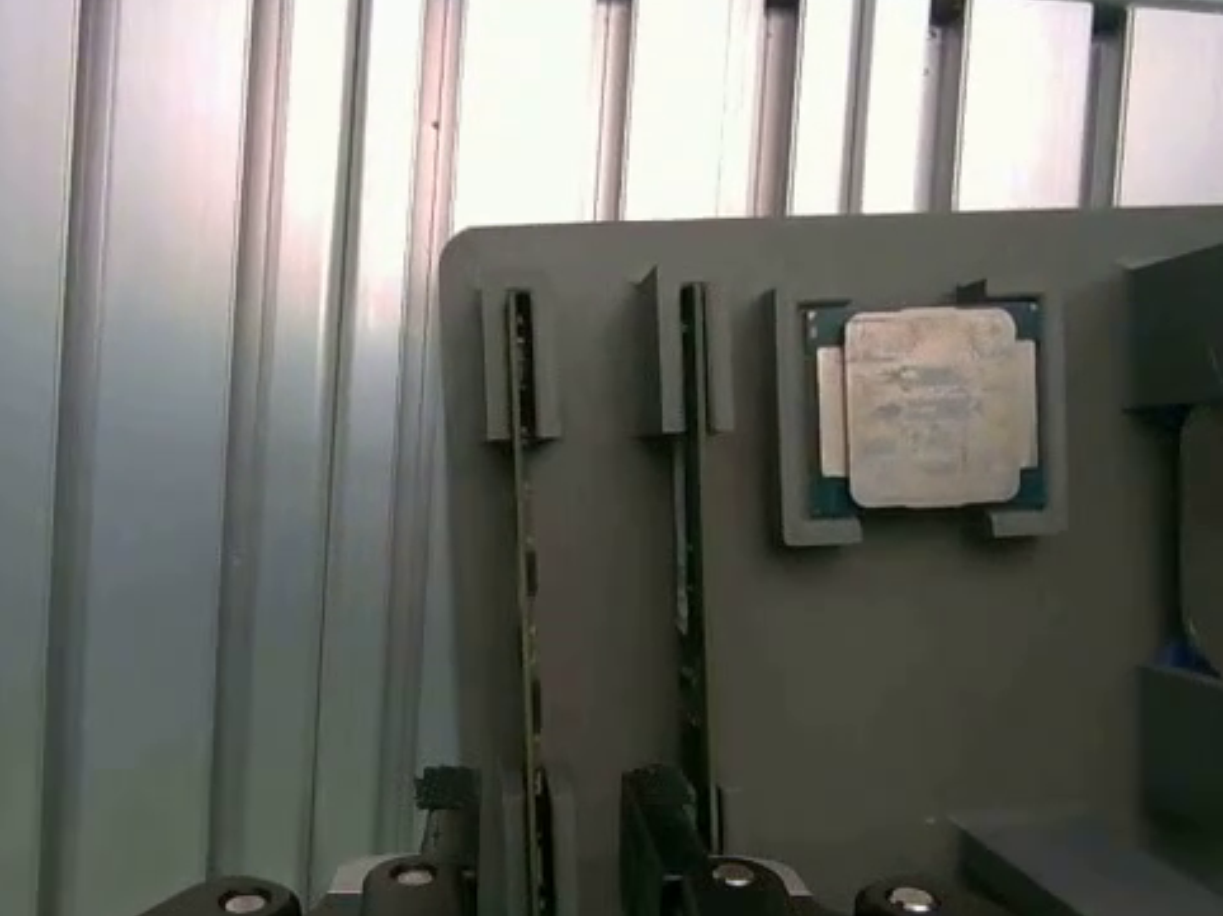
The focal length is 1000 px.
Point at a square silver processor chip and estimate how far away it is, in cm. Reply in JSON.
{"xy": [937, 376], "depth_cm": 21.7}
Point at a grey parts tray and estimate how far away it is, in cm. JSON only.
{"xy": [909, 668], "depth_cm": 23.2}
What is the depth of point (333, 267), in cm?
23.3
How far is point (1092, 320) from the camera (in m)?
0.233
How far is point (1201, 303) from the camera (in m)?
0.211
